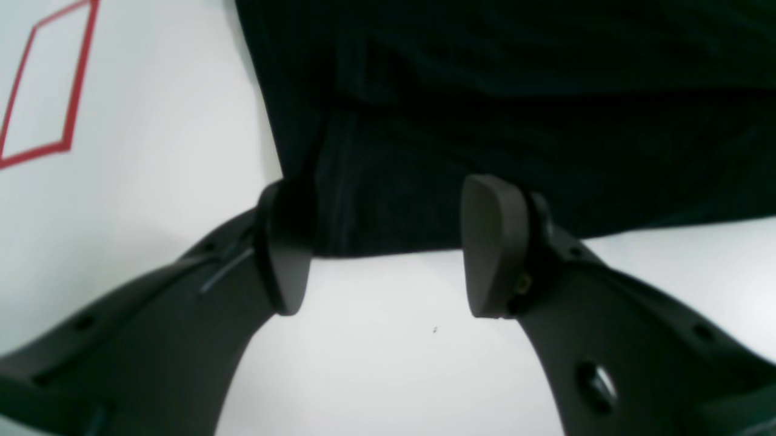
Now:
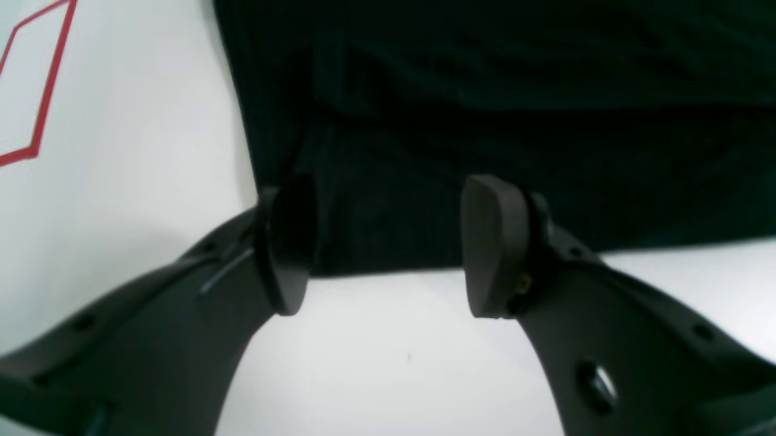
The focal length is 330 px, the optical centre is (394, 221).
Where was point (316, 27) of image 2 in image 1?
[335, 20]
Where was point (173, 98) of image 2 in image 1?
[198, 92]
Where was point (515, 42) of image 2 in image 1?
[531, 29]
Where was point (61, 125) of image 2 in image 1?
[90, 120]
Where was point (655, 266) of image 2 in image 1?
[676, 243]
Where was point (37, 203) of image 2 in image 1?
[70, 195]
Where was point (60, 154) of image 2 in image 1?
[90, 148]
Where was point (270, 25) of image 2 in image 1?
[290, 19]
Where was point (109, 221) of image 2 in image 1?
[141, 211]
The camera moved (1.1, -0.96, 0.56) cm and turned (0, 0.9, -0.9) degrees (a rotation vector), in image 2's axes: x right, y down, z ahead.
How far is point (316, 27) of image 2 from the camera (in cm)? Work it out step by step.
In image 1: (335, 20)
Lens distortion: small
Without the rotation = (335, 20) rotated by (0, -0.9, 0.9) degrees = (333, 18)
Parallax in x = 333 - 316 = 17 px
Pixels from centre = 333 - 394 = -61 px
Depth = (focal length × move right - pixels from centre × move ahead) / parallax = (330 × 1.1 - (-61) × 0.56) / 17 = (363 - (-34.16)) / 17 = 397.16 / 17 = 23.4 cm
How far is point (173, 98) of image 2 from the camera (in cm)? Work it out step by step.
In image 1: (198, 92)
Lens distortion: small
Without the rotation = (198, 92) rotated by (0, -0.9, 0.9) degrees = (193, 88)
Parallax in x = 193 - 173 = 20 px
Pixels from centre = 193 - 394 = -201 px
Depth = (focal length × move right - pixels from centre × move ahead) / parallax = (330 × 1.1 - (-201) × 0.56) / 20 = (363 - (-112.56)) / 20 = 475.56 / 20 = 23.8 cm
